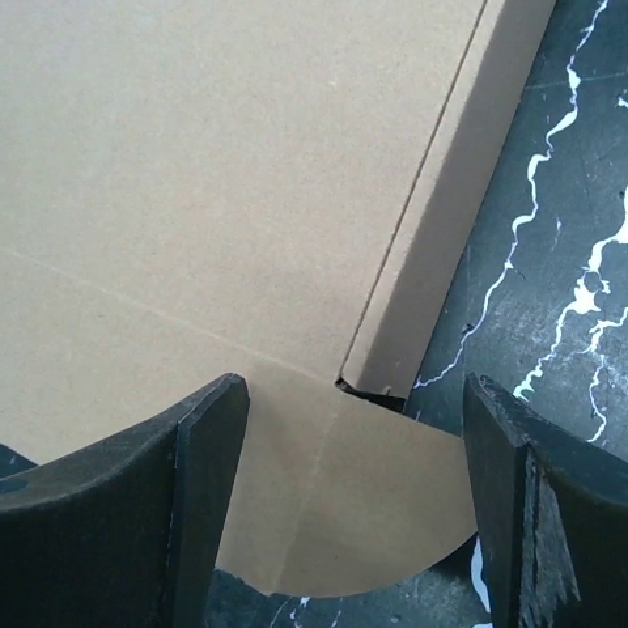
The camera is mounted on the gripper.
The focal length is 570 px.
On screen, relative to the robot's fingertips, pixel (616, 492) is lower.
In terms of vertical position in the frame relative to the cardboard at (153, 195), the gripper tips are further down.
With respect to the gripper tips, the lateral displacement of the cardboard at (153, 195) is 6 cm to the left.
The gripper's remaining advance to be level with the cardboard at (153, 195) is 6 cm.
